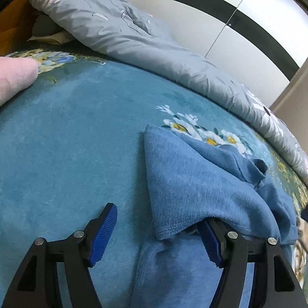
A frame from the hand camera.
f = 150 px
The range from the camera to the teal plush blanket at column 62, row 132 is 144mm.
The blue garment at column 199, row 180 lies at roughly 118mm from the camera.
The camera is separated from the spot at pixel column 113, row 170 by 141mm.
